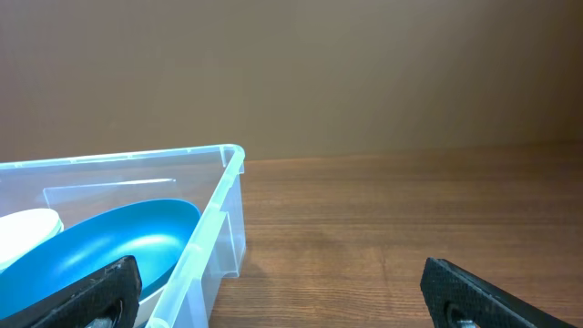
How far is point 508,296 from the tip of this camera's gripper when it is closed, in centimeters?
5.8

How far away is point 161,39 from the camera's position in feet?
1.822

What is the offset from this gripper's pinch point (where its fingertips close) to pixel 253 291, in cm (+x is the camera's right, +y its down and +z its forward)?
(-3.9, 10.8, 23.3)

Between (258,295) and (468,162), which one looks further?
(468,162)

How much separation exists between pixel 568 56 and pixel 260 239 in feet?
2.023

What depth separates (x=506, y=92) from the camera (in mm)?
551

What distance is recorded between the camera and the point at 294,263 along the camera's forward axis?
35.9cm

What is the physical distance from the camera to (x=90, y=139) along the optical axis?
667 millimetres

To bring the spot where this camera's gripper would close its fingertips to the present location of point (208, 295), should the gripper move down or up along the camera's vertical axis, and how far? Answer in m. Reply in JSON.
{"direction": "down", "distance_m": 0.098}

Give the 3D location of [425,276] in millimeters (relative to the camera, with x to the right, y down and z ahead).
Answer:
(44, 37, 95)

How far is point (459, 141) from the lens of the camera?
600mm

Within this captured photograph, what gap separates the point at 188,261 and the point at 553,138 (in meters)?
0.717

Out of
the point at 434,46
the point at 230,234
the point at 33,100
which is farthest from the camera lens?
the point at 33,100

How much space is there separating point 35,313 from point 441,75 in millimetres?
622

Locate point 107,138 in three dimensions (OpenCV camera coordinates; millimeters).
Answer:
(-410, -56, 661)

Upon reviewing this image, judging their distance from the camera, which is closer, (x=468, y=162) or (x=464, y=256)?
(x=464, y=256)

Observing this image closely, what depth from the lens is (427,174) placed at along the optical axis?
1.699 ft

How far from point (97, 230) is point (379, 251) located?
35.0 centimetres

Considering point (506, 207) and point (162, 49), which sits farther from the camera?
point (162, 49)

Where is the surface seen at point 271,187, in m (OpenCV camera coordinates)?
(-0.033, 0.044, 0.539)

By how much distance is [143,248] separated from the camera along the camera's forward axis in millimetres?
360

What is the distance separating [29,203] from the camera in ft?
1.350

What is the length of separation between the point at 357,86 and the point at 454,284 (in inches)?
20.79

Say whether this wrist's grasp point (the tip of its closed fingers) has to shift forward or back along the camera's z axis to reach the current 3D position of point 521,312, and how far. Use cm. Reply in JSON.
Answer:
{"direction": "back", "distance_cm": 3.4}

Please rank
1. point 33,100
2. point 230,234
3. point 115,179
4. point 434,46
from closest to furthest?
1. point 230,234
2. point 115,179
3. point 434,46
4. point 33,100

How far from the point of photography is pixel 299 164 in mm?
612

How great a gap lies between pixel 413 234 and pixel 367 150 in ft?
0.887
